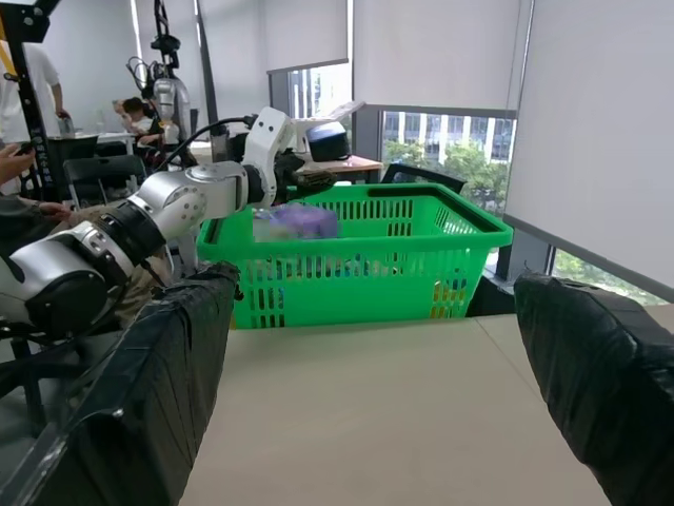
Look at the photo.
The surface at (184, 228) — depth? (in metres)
Roughly 0.408 metres from the viewpoint.
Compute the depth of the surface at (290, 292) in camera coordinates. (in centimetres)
Looks like 55.4 centimetres.
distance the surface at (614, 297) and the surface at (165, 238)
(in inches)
That's roughly 15.2 inches.
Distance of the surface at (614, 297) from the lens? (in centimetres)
About 7.5 centimetres from the camera.
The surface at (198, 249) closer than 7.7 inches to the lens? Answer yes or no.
No.
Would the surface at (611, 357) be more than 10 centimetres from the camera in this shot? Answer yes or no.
No.
